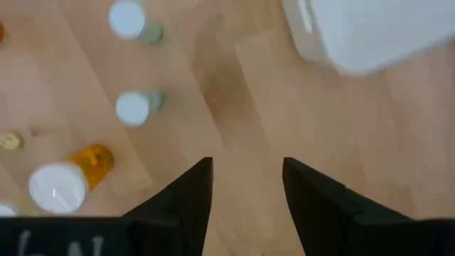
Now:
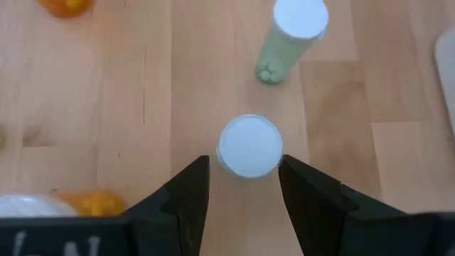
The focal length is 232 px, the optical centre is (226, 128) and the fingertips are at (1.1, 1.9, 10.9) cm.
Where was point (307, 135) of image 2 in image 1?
[193, 69]
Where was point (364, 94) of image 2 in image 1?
[224, 23]
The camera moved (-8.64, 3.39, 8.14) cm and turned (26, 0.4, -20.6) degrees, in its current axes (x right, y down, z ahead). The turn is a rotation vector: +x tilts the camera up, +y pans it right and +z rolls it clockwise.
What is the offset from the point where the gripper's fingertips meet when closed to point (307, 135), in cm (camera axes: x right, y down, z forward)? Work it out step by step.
In image 1: (193, 69)
Lens distortion: small
Corrected for the turn = (193, 69) rotated by (-26, -0.4, 20.6) degrees = (196, 166)
Shift in x = 196 - 307 = -111 px
Pixels from centre = 196 - 226 = -30 px
Depth = (focal length · move right - pixels from centre · move ahead) / shift = (232 · (-8.64) - (-30) · 8.14) / (-111) = (-2004.48 - (-244.2)) / (-111) = -1760.28 / (-111) = 15.9 cm
Right of the camera = (x - centre x) · depth / focal length = (307 - 226) · 15.9 / 232 = 5.6 cm
Down from the camera = (y - centre y) · depth / focal length = (135 - 128) · 15.9 / 232 = 0.5 cm
From the fingertips = (right, down, depth) - fingertips = (5.6, 0.5, 15.9) - (1.1, 1.9, 10.9) = (4.5, -1.4, 5.0) cm
Between the fingers? no
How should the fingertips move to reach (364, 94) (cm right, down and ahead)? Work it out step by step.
In image 1: (224, 23)
Lens distortion: small
Corrected for the turn = (224, 23) rotated by (-26, -0.4, 20.6) degrees = (239, 138)
Shift in x = 239 - 364 = -125 px
Pixels from centre = 239 - 226 = 13 px
Depth = (focal length · move right - pixels from centre · move ahead) / shift = (232 · (-8.64) - 13 · 8.14) / (-125) = (-2004.48 - 105.82) / (-125) = -2110.3 / (-125) = 16.9 cm
Right of the camera = (x - centre x) · depth / focal length = (364 - 226) · 16.9 / 232 = 10.1 cm
Down from the camera = (y - centre y) · depth / focal length = (94 - 128) · 16.9 / 232 = -2.5 cm
From the fingertips = (right, down, depth) - fingertips = (10.1, -2.5, 16.9) - (1.1, 1.9, 10.9) = (9.0, -4.4, 6.0) cm
Between the fingers? no
